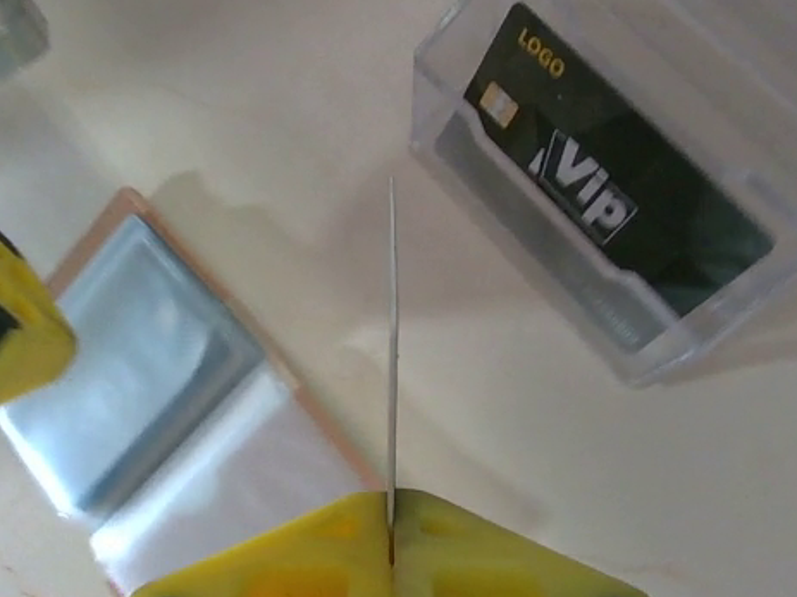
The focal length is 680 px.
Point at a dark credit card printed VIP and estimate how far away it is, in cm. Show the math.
Pixel: (605, 166)
Edge pixels: (485, 54), (726, 283)
Size in the image = sqrt((726 - 485)^2 + (283 - 54)^2) = 332 px
Actual size ≈ 8.5 cm
Distance = focal length * actual size / size in the image = 680 * 8.5 / 332 = 17.4 cm
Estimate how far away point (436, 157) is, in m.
0.218
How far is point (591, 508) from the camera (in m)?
0.199
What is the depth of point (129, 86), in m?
0.256
